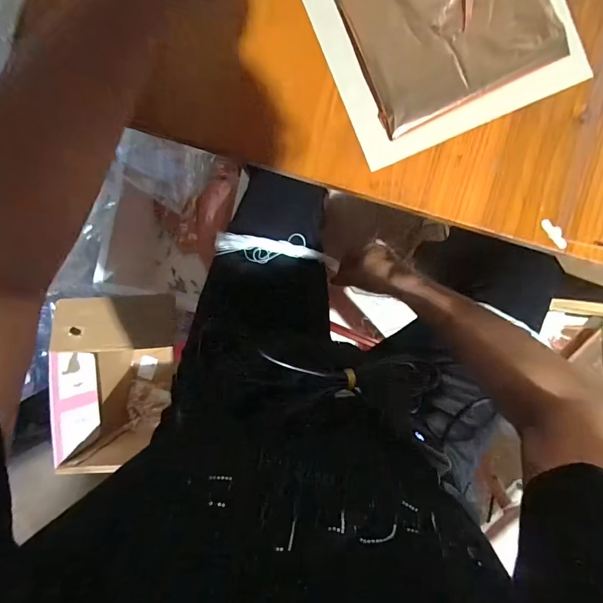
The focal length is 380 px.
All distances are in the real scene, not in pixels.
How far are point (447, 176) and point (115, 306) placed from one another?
64.9 cm

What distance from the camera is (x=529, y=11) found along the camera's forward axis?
0.284m

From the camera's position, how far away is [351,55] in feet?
1.014

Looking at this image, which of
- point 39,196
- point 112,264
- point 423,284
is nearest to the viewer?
point 39,196

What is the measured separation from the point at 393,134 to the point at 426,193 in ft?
0.179

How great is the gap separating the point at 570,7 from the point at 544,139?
103mm

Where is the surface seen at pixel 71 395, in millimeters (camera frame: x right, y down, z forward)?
(-470, 191, 774)

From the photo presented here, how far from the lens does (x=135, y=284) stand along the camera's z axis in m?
0.902

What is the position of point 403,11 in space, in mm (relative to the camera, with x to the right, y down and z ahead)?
(80, -227, 296)

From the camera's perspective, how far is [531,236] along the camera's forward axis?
313 millimetres

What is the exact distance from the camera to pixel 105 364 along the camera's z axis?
976 millimetres

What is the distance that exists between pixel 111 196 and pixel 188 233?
0.226m

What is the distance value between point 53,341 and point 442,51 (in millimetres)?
762

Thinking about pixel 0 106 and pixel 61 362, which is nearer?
pixel 0 106

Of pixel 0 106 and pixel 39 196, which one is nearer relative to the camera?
pixel 0 106

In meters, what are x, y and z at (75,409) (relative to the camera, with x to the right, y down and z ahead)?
(-0.468, 0.223, 0.784)

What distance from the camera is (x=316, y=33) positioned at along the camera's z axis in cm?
30.8

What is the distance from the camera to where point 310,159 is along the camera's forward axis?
1.037 ft

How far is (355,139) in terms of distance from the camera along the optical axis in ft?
1.029

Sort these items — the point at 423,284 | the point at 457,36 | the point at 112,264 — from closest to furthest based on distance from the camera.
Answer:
the point at 457,36, the point at 423,284, the point at 112,264

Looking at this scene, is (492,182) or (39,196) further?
(492,182)

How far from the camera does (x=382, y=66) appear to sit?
0.297 metres

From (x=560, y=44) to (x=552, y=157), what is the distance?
0.080 m
